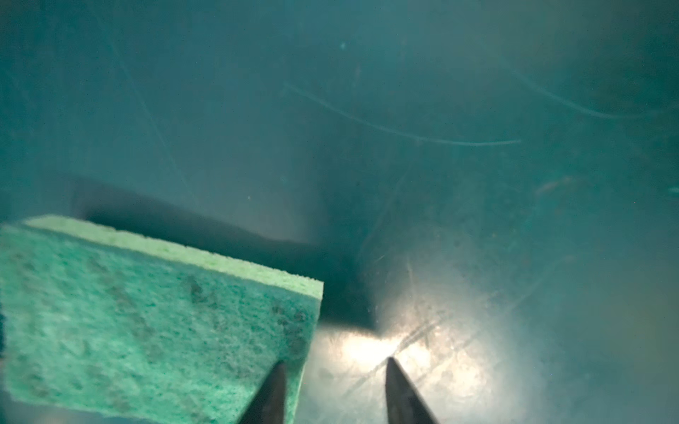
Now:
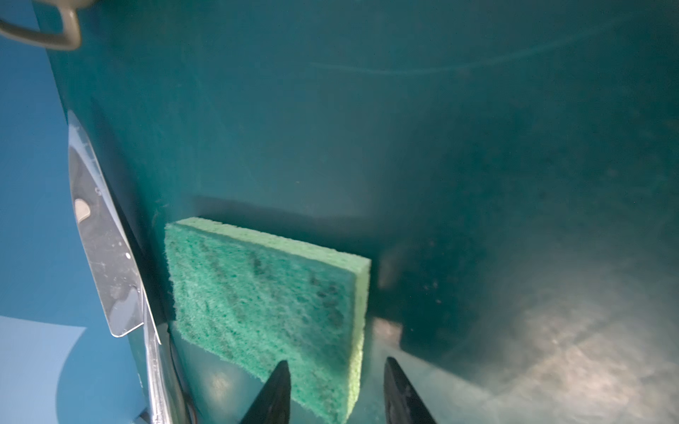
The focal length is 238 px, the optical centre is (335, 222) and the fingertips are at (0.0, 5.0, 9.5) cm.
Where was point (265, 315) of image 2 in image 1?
[198, 350]
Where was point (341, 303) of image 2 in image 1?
[305, 330]
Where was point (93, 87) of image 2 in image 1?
out of view
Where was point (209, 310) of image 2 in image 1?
[91, 352]
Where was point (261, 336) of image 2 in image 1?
[187, 375]
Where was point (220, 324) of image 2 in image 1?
[111, 369]
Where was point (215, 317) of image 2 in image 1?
[103, 360]
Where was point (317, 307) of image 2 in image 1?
[275, 335]
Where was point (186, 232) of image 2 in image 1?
[57, 243]
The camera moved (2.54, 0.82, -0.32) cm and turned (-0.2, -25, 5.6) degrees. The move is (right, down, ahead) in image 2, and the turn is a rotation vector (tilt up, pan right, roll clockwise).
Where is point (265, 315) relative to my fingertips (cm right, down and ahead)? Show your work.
Same point in image 1: (198, 350)
Lens distortion: small
With the camera's turn undone = (198, 350) rotated by (0.2, 25, -5.6) degrees = (325, 340)
Parallax in x = 325 - 265 = 60 px
Pixels from centre = 325 - 335 = -10 px
Depth = (focal length · move right - pixels from centre · move ahead) / parallax = (238 · 2.54 - (-10) · (-0.32)) / 60 = (604.52 - 3.2) / 60 = 601.32 / 60 = 10.0 cm
Right of the camera ≈ -3.0 cm
Down from the camera ≈ 3.7 cm
From the fingertips = (right, down, depth) - fingertips = (-3.0, 3.7, 10.0) - (0.0, 5.0, 9.5) = (-3.0, -1.3, 0.5) cm
Would closing now pinch that exact spot? maybe
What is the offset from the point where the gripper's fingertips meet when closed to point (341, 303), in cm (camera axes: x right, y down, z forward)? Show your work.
Same point in image 1: (305, 330)
Lens distortion: small
With the camera's turn undone = (305, 330) rotated by (0.2, 25, -5.6) degrees = (423, 332)
Parallax in x = 423 - 341 = 82 px
Pixels from centre = 423 - 335 = 88 px
Depth = (focal length · move right - pixels from centre · move ahead) / parallax = (238 · 2.54 - 88 · (-0.32)) / 82 = (604.52 - (-28.16)) / 82 = 632.68 / 82 = 7.7 cm
Right of the camera = (x - centre x) · depth / focal length = (341 - 335) · 7.7 / 238 = 0.2 cm
Down from the camera = (y - centre y) · depth / focal length = (303 - 222) · 7.7 / 238 = 2.6 cm
From the fingertips = (right, down, depth) - fingertips = (0.2, 2.6, 7.7) - (0.0, 5.0, 9.5) = (0.2, -2.4, -1.8) cm
Would closing now pinch that exact spot? no
